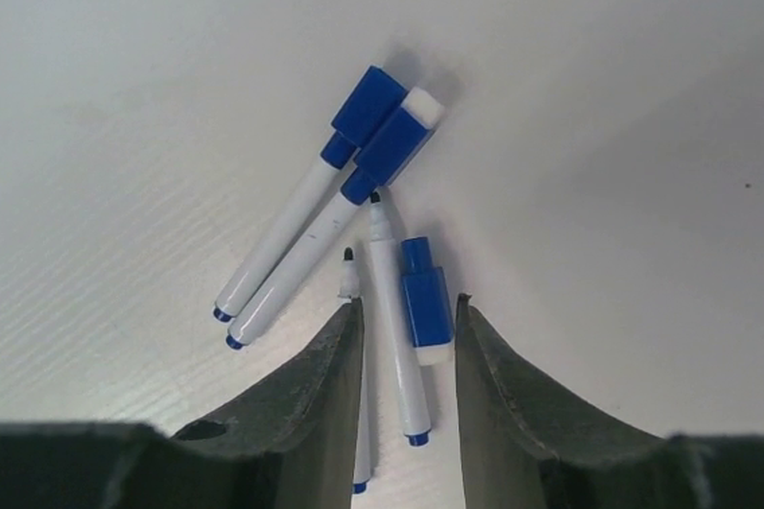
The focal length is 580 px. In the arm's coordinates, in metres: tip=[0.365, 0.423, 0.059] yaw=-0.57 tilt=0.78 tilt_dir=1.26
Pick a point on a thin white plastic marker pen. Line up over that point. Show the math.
Thin white plastic marker pen: at (375, 96)
Spot straight below the gripper: (438, 285)
Gap right in the image ≈ -0.020 m
Gap up in the image ≈ 0.059 m
Image right, in the arm's axes = (cos(yaw), sin(yaw)) = (cos(-0.57), sin(-0.57)) = (0.842, -0.540)
Image up, in the arm's axes = (-sin(yaw), cos(yaw)) = (0.540, 0.842)
Move = gap right × image right + gap up × image up = -0.020 × (0.842, -0.540) + 0.059 × (0.540, 0.842) = (0.015, 0.060) m
Goal = tip + move = (0.365, 0.423) + (0.015, 0.060) = (0.380, 0.483) m
Length of the move = √(0.015² + 0.060²) = 0.062 m
Lined up to begin with (within 0.02 m)? 0.062 ≥ 0.02, so no
